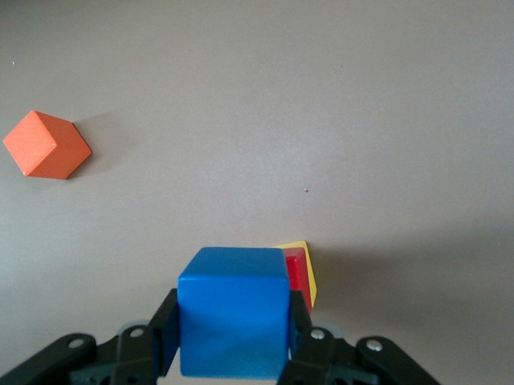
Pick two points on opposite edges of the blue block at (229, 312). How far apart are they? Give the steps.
Real size ≈ 4.8 cm
Edge pixels: (179, 312), (288, 314)
Apparent size = √((288 - 179)² + (314 - 312)²) = 109 px
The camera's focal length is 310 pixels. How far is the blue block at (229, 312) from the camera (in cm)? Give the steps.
Distance = focal length × real size / apparent size = 310 × 4.8 / 109 = 13.7 cm
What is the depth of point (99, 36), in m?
0.362
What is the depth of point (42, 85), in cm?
38.0
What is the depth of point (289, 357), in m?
0.142
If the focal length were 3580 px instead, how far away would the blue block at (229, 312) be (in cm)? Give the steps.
Distance = focal length × real size / apparent size = 3580 × 4.8 / 109 = 157.7 cm
